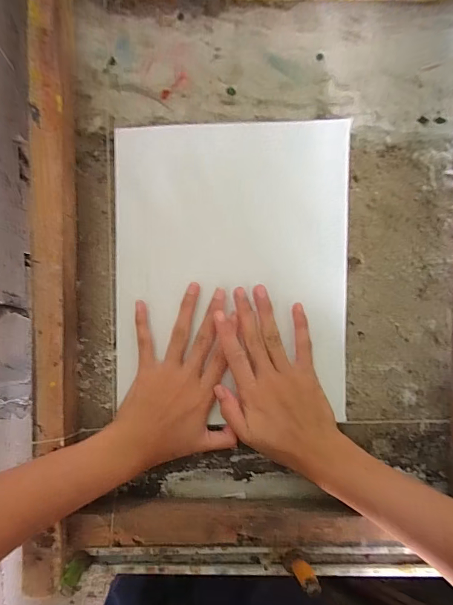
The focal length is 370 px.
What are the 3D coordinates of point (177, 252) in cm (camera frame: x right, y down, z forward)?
(-4.8, -4.1, 35.3)

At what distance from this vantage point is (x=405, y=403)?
36.6cm

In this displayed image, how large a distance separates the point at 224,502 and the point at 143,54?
1.383 ft

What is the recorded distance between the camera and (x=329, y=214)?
0.372 metres

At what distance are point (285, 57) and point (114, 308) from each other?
0.281m

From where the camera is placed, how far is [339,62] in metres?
0.410

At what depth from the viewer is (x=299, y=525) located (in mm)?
286

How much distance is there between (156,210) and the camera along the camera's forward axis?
1.164 ft

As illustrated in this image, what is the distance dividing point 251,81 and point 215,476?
1.225 feet

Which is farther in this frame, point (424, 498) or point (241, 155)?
point (241, 155)

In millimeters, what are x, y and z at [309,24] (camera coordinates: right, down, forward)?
(70, -244, 410)

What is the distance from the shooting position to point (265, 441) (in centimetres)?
30.8

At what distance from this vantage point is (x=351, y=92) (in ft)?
1.336

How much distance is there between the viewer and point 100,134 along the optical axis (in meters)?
0.372

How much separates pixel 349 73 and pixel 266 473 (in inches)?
15.13

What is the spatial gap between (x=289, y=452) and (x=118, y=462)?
144 millimetres

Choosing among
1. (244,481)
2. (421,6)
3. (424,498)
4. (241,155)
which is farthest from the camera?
(421,6)

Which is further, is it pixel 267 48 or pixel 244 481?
pixel 267 48

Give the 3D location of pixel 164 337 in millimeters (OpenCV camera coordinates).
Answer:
(-59, 36, 332)

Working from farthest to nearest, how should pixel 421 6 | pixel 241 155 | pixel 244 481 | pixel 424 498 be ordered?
pixel 421 6 → pixel 241 155 → pixel 244 481 → pixel 424 498

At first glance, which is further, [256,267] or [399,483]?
[256,267]

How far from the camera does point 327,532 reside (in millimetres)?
287

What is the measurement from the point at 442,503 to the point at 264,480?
142mm
